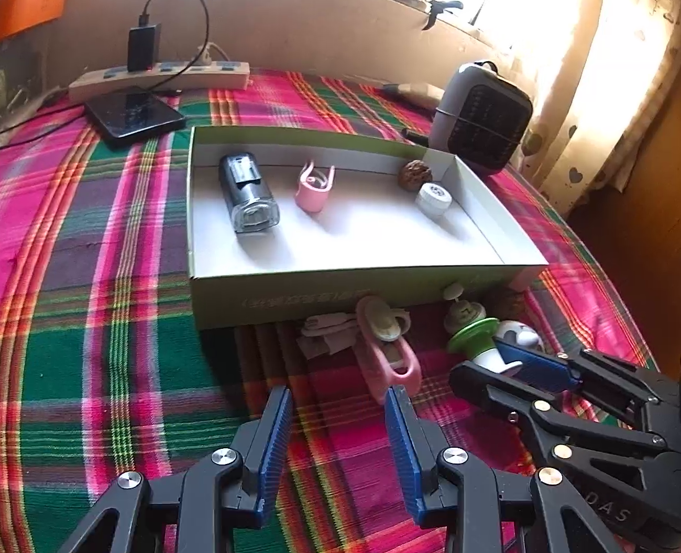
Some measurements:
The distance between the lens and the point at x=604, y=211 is 78.4 cm.
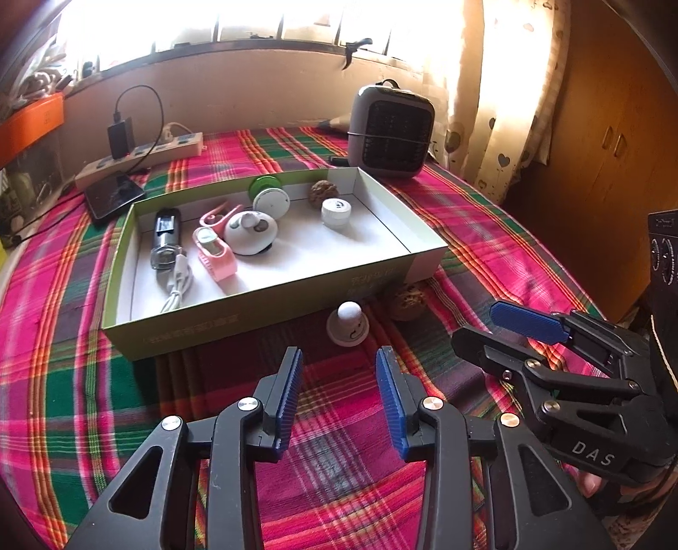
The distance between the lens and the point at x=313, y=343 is 15.7 cm.
